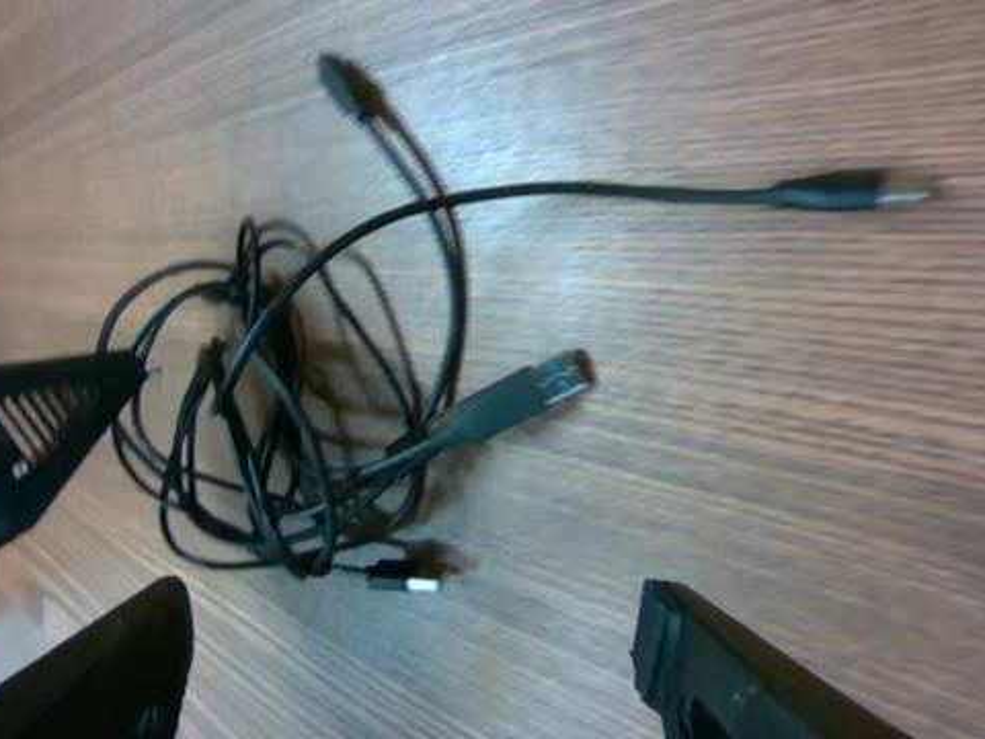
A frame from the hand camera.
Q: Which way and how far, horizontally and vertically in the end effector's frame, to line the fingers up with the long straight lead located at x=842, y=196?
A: 9 cm right; 4 cm up
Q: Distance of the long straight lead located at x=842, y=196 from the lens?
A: 15 cm
